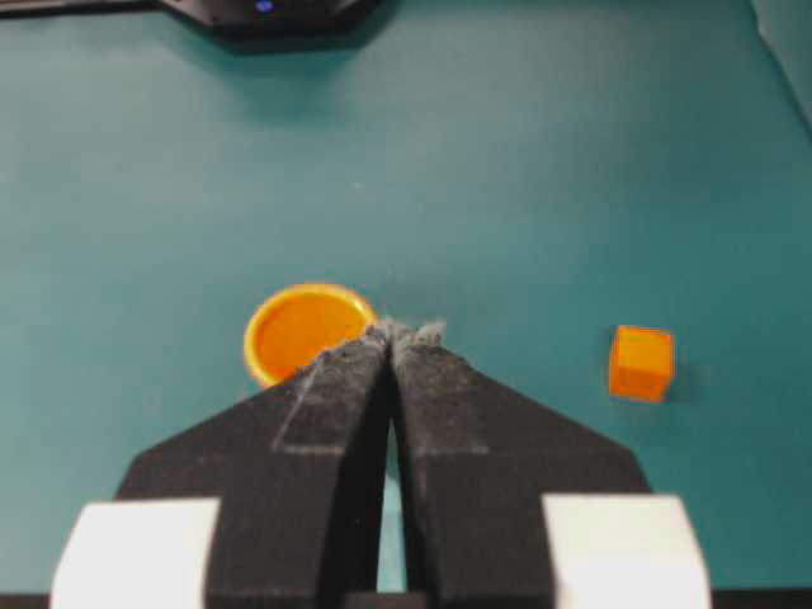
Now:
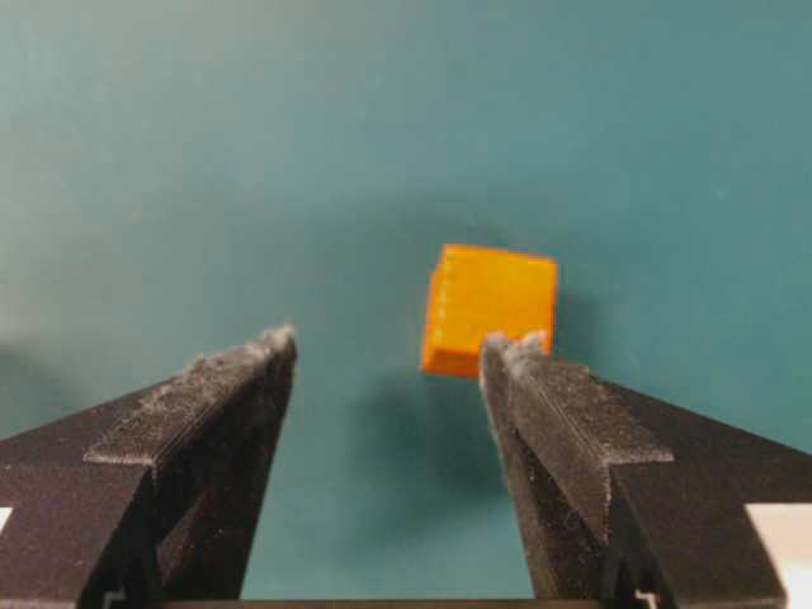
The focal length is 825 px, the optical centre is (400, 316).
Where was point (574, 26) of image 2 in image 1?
[672, 247]
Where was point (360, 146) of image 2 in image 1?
[571, 295]
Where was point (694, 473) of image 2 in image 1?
on the gripper
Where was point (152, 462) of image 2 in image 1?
on the gripper
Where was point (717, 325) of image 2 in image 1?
[760, 380]
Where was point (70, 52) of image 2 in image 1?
[435, 254]
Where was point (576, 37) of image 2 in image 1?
[674, 252]
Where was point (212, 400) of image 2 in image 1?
on the gripper
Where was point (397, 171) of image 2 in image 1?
[590, 306]
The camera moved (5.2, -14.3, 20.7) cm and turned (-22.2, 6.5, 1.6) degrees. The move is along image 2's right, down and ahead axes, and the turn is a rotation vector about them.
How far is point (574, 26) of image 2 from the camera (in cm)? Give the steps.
Match in image 1: (672, 247)
Lens distortion: small
Corrected for the turn = (672, 247) rotated by (22.2, -6.5, -1.6) degrees = (589, -103)
Shift in y = -103 - 26 = -129 px
Pixels from centre = -103 - 316 = -419 px
Depth = (focal length * move down - pixels from centre * move ahead) / shift = (825 * (-14.3) - (-419) * 20.7) / (-129) = (-11797.5 - (-8673.3)) / (-129) = -3124.2 / (-129) = 24.2 cm
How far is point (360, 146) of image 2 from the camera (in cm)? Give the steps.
Match in image 1: (571, 295)
Lens distortion: small
Corrected for the turn = (571, 295) rotated by (22.2, -6.5, -1.6) degrees = (480, -46)
Shift in y = -46 - 146 = -192 px
Pixels from centre = -46 - 316 = -362 px
Depth = (focal length * move down - pixels from centre * move ahead) / shift = (825 * (-14.3) - (-362) * 20.7) / (-192) = (-11797.5 - (-7493.4)) / (-192) = -4304.1 / (-192) = 22.4 cm
